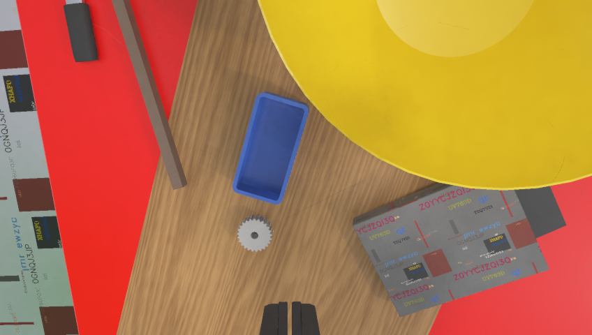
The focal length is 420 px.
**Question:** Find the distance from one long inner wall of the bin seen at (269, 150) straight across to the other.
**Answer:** 3.3 centimeters.

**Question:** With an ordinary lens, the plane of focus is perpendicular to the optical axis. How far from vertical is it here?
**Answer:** 77°.

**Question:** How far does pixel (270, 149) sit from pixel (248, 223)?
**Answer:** 6.1 centimeters.

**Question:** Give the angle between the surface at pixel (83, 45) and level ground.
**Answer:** 1°.

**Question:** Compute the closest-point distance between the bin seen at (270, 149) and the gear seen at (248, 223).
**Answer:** 1.9 centimeters.

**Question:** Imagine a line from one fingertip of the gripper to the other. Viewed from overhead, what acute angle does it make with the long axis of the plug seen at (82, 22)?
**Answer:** 84°.

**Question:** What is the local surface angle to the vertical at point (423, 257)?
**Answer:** 81°.

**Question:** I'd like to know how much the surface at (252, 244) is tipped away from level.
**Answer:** 0°.

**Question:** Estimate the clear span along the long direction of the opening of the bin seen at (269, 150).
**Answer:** 7.1 centimeters.

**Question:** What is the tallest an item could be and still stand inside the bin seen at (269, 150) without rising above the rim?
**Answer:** 1.9 centimeters.

